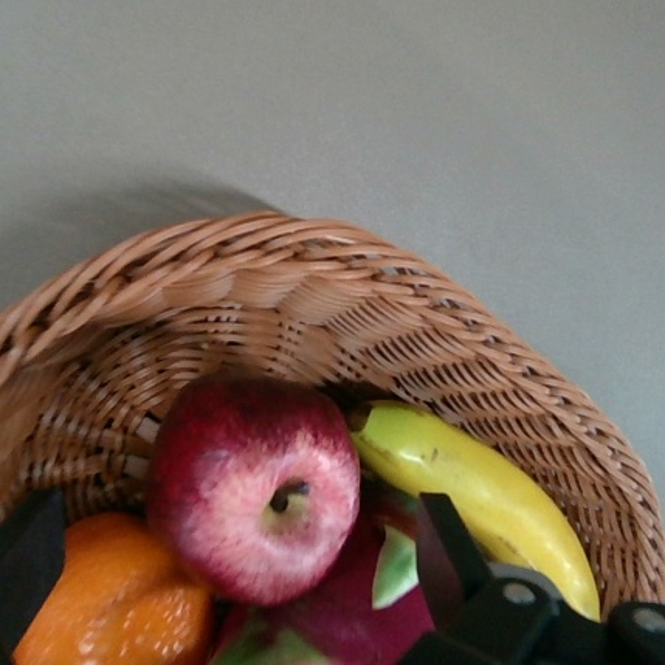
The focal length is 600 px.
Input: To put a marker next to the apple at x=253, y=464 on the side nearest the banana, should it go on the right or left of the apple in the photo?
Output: right
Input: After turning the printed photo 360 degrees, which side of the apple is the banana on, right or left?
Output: right
